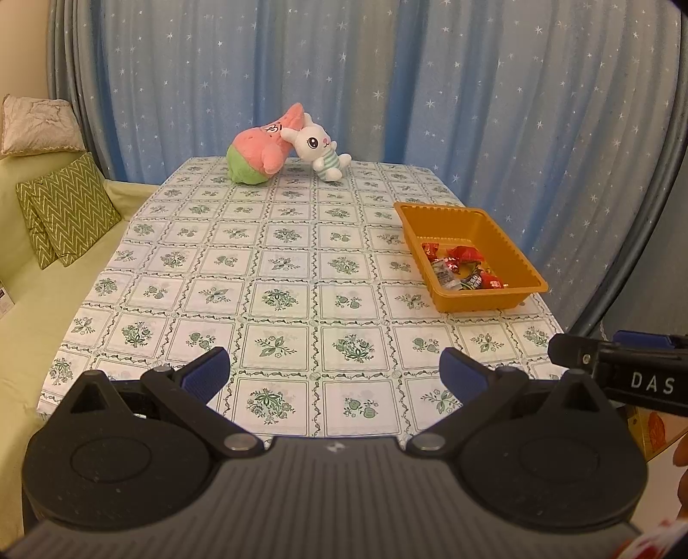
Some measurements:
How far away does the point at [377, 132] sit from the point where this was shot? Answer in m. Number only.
0.919
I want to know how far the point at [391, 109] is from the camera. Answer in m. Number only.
0.943
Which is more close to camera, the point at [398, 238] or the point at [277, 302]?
point at [277, 302]
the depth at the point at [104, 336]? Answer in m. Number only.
0.363
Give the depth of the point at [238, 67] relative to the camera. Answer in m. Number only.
0.914
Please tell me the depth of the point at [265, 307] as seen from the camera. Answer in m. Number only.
0.448
